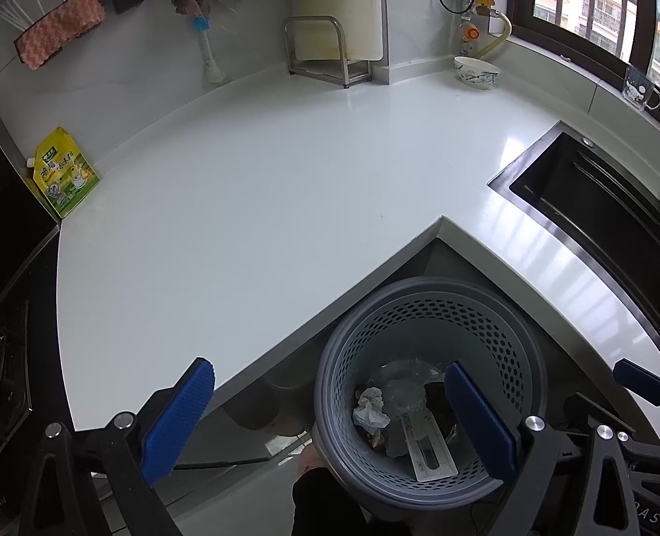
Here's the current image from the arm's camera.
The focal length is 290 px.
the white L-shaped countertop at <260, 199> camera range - 34 cm
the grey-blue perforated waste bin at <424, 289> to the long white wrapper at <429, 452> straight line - 23 cm
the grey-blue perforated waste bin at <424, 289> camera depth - 33 cm
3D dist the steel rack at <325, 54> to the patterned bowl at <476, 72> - 34 cm
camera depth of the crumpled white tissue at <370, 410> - 39 cm
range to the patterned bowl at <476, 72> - 47 cm
